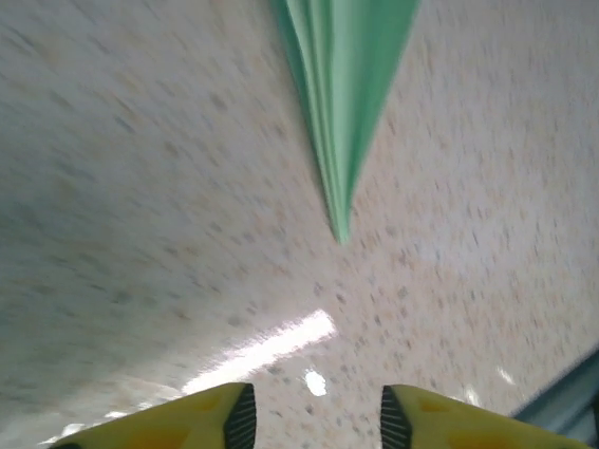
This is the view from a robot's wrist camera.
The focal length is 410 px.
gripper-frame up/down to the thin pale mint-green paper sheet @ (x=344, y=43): up: 2.9 in
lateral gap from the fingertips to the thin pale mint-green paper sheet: right: 0.4 in
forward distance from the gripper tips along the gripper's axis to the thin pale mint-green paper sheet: 4.5 in
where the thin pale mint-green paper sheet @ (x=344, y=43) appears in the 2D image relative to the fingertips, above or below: above
